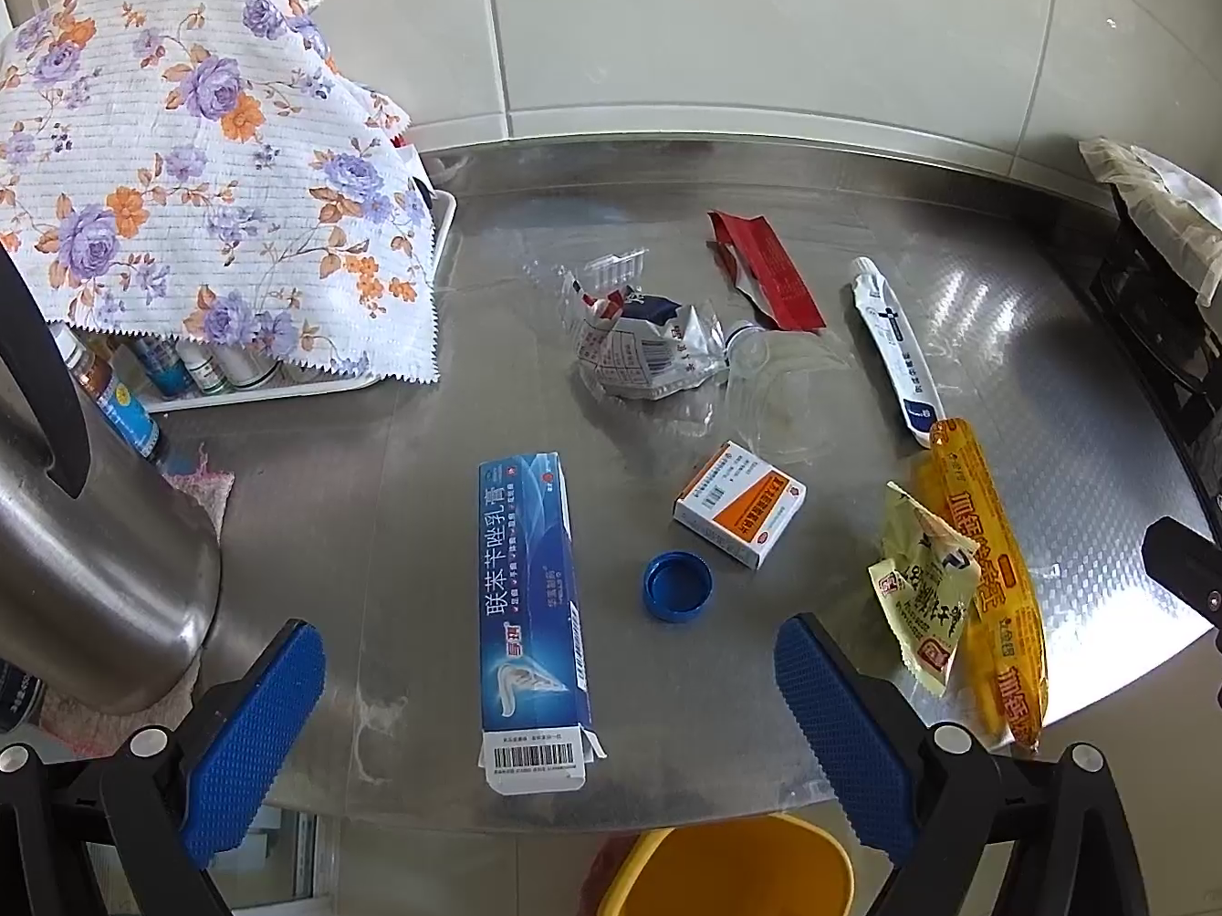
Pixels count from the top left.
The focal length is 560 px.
(1) Do you know how wide the blue toothpaste box at (x=531, y=604) is? Reply in plain English.
Solution: roughly 4 cm
(2) Which lies at a shorter distance from the camera: the floral cloth at (x=189, y=175) or the blue toothpaste box at (x=531, y=604)? Reply in plain English.
Solution: The blue toothpaste box, by the look of it.
(3) I'd like to know the distance between the floral cloth at (x=189, y=175) and the blue toothpaste box at (x=531, y=604). Reply in plain English.
Solution: Around 34 cm.
